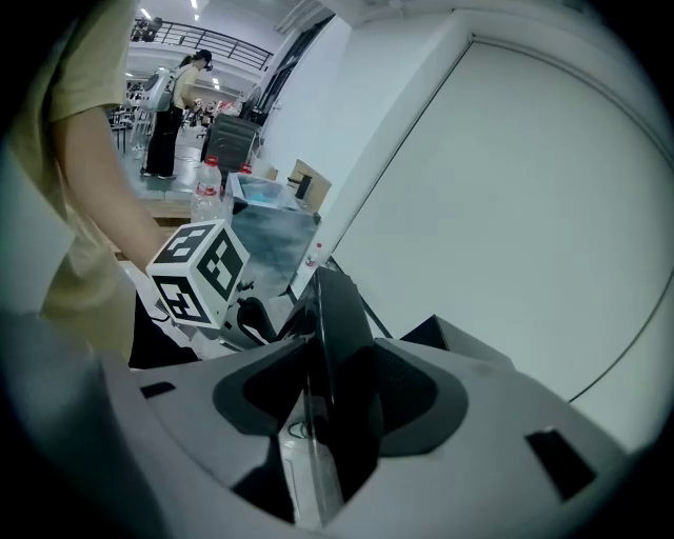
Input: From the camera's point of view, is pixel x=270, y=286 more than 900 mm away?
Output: Yes.
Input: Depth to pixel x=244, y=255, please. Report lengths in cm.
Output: Roughly 16.0 cm.
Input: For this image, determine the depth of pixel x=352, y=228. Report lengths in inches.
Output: Somewhere near 45.3 in.
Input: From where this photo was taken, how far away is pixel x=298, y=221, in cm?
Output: Its depth is about 91.1 cm.
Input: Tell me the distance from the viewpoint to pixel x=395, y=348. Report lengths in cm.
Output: 9.1 cm.
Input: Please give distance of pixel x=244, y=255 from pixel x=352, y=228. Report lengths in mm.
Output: It's about 1038 mm.
